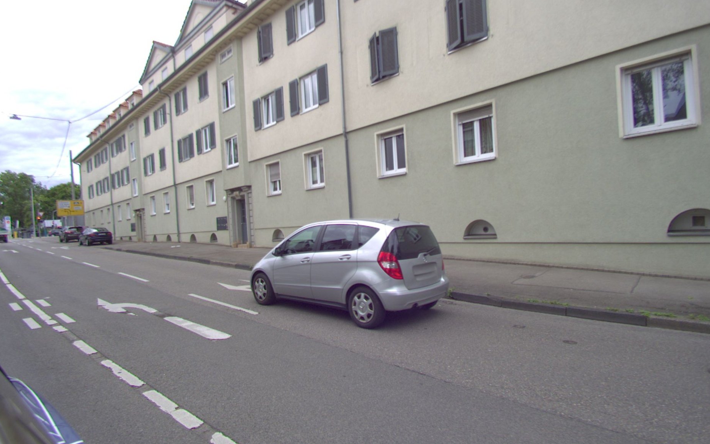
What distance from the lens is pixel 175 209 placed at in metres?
25.0

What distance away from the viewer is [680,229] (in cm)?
758

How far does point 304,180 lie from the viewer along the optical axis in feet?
50.3

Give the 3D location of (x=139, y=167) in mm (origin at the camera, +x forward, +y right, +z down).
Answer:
(29588, -16979, -4176)

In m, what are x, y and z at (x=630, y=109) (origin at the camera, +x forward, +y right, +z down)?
(8.06, 5.72, -2.28)

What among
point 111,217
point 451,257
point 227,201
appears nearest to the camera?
point 451,257

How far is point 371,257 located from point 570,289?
3.94 m

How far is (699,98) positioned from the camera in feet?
23.7

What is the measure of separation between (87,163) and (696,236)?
52.0 meters

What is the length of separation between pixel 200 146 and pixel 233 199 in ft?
14.8

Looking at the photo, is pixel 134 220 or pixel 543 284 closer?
pixel 543 284

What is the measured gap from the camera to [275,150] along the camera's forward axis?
16.5 metres

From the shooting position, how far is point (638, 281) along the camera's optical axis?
716 centimetres

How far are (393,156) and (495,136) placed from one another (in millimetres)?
3464

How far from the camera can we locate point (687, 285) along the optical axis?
6.67m

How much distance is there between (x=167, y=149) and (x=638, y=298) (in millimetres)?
26511

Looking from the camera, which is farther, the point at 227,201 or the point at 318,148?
the point at 227,201

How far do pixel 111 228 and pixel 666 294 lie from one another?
41771 millimetres

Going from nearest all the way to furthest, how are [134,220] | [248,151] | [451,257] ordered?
[451,257]
[248,151]
[134,220]

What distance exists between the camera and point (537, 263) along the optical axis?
9.17 meters

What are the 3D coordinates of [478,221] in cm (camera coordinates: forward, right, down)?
(1060, 340, -1)

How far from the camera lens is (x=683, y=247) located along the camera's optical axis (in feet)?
24.4

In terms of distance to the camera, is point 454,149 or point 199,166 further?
point 199,166
